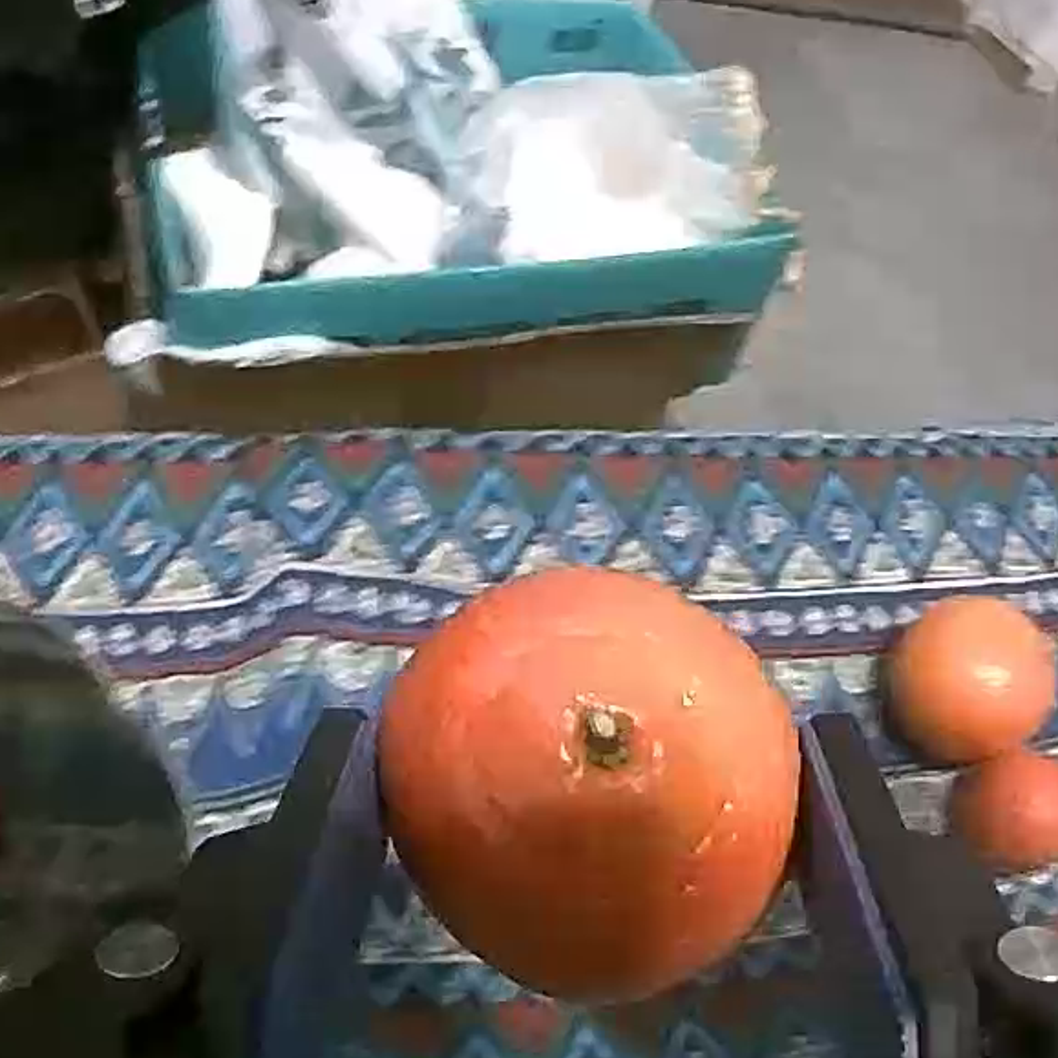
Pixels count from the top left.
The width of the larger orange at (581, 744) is 4.1 cm.
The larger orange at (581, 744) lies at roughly 10.0 cm from the camera.
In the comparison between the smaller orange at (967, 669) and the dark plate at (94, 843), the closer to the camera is the dark plate.
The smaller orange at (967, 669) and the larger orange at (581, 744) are 32.1 cm apart.
